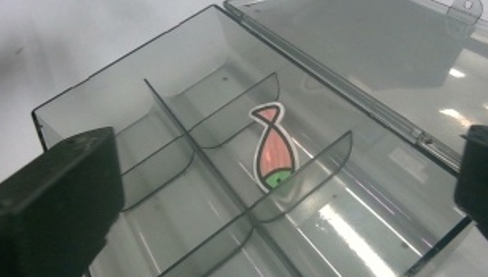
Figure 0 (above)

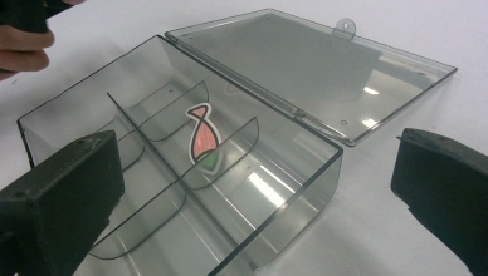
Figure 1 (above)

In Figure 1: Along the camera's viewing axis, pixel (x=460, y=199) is 64 mm out.
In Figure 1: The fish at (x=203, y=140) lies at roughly 190 mm from the camera.
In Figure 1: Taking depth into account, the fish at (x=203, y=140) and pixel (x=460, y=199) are 149 mm apart.
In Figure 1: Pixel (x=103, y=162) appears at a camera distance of 69 mm.
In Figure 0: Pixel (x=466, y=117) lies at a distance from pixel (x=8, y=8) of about 462 mm.
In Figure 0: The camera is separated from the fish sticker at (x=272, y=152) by 180 mm.
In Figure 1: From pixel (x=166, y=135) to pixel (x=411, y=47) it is 203 mm.
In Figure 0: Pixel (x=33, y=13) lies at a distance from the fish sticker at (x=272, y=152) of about 339 mm.
